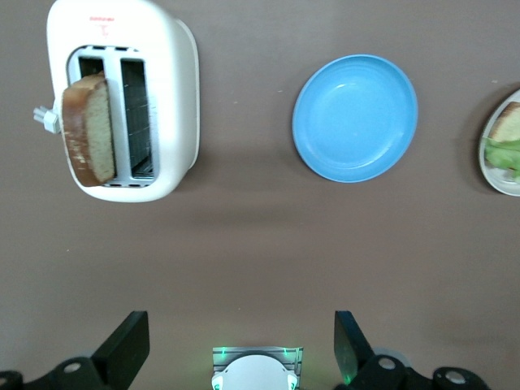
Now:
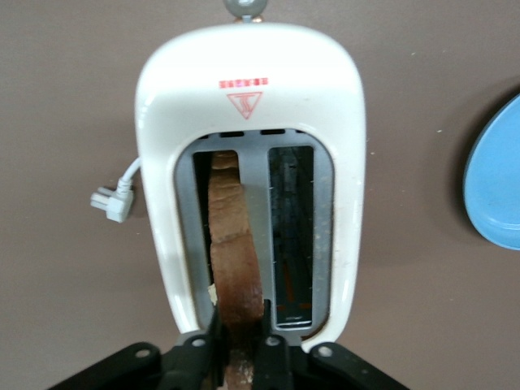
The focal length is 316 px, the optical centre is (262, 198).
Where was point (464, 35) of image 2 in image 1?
[290, 29]
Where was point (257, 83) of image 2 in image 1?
[108, 20]
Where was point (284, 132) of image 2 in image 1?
[127, 49]
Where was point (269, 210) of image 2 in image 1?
[122, 96]
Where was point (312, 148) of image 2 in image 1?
[143, 61]
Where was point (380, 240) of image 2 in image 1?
[244, 170]
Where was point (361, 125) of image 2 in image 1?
[170, 52]
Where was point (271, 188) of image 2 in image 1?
[124, 86]
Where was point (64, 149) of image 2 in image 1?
[17, 74]
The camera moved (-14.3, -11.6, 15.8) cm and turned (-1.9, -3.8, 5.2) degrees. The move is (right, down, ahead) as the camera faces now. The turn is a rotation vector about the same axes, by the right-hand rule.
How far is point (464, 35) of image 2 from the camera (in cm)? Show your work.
Same point in image 1: (290, 29)
Lens distortion: small
Without the rotation = (290, 29) rotated by (1.9, 3.8, -5.2) degrees = (296, 11)
Shift in x = 296 − 464 = -168 px
Pixels from centre = 296 − 262 = 34 px
Depth = (focal length × move right − pixels from centre × move ahead) / shift = (316 × (-14.3) − 34 × 15.8) / (-168) = (-4518.8 − 537.2) / (-168) = -5056 / (-168) = 30.1 cm
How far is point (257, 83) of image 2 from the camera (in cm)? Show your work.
Same point in image 1: (108, 20)
Lens distortion: small
Without the rotation = (108, 20) rotated by (1.9, 3.8, -5.2) degrees = (115, 25)
Shift in x = 115 − 257 = -142 px
Pixels from centre = 115 − 262 = -147 px
Depth = (focal length × move right − pixels from centre × move ahead) / shift = (316 × (-14.3) − (-147) × 15.8) / (-142) = (-4518.8 − (-2322.6)) / (-142) = -2196.2 / (-142) = 15.5 cm
